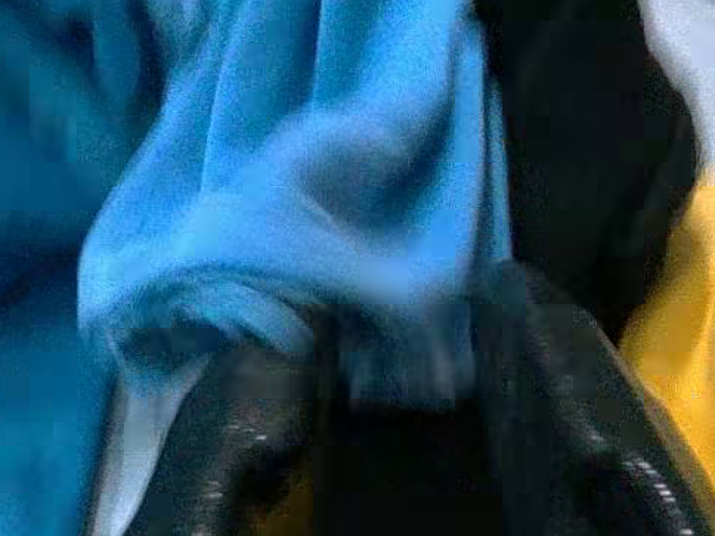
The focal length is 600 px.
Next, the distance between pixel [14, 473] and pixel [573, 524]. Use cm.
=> About 14.5 centimetres apart.
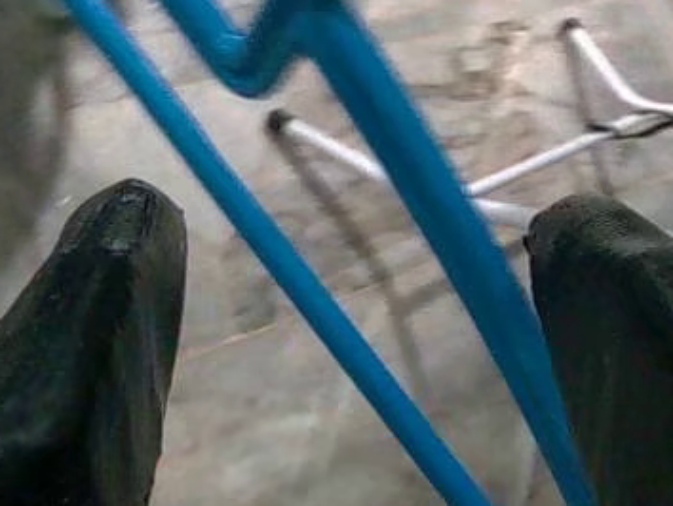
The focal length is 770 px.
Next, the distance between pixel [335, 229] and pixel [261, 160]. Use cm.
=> About 12.6 centimetres apart.
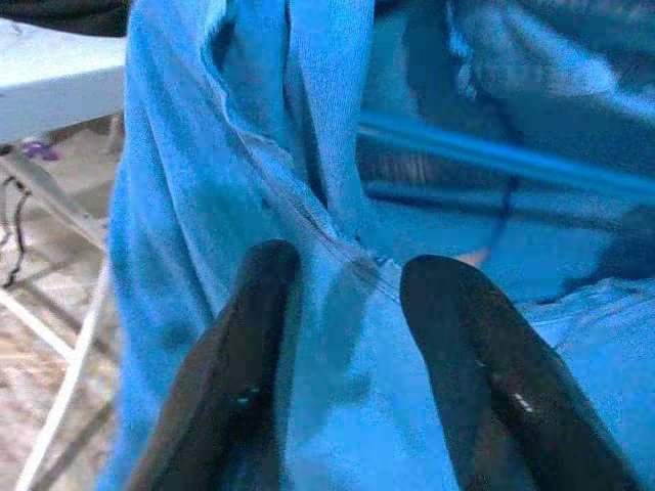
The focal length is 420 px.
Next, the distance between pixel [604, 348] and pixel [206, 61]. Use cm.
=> About 14.5 centimetres apart.
